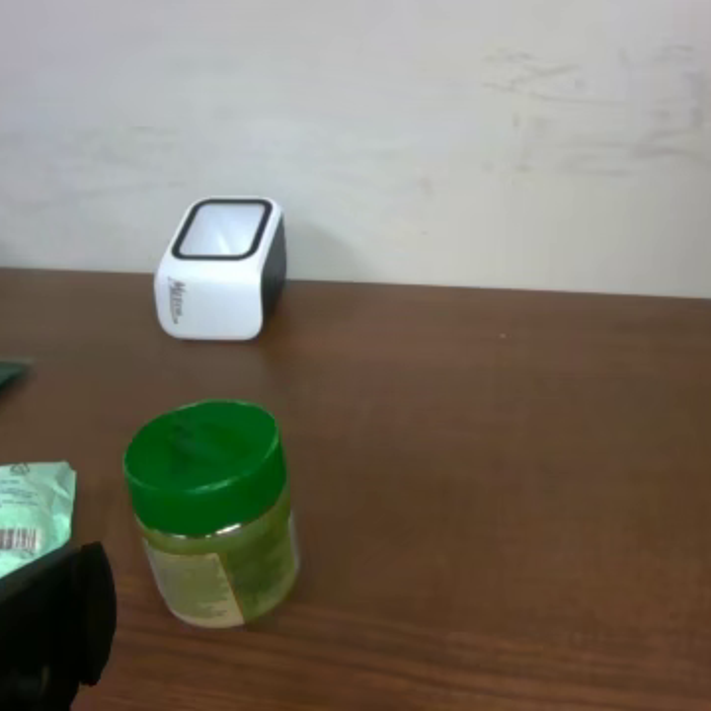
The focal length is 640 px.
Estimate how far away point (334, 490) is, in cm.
37.6
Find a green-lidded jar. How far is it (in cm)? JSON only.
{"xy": [204, 463], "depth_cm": 26.0}
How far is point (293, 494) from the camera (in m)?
0.373
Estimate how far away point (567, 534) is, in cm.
34.1
